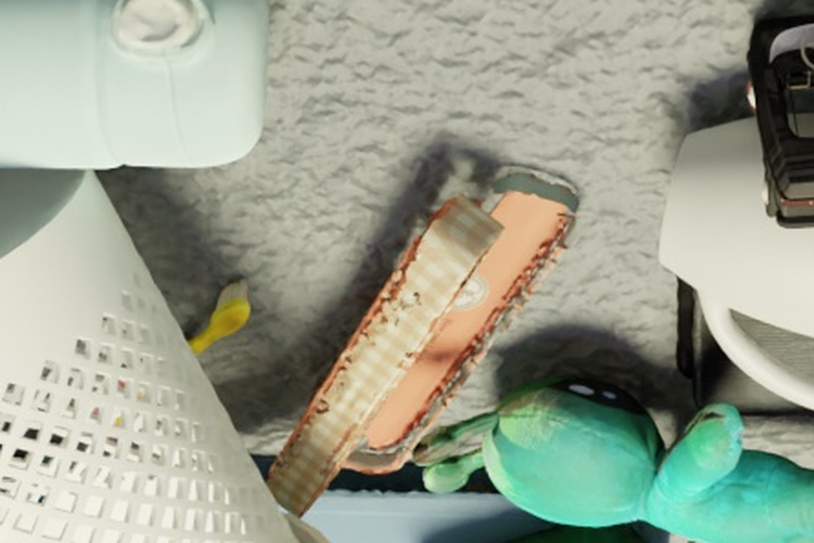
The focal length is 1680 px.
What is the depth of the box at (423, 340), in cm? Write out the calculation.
Edges: (543, 171), (289, 512)
Real size ~ 16.2 cm
Size in the image = sqrt((543 - 289)**2 + (512 - 171)**2) = 425 px
Depth = focal length * real size / size in the image = 1680 * 16.2 / 425 = 64.0 cm
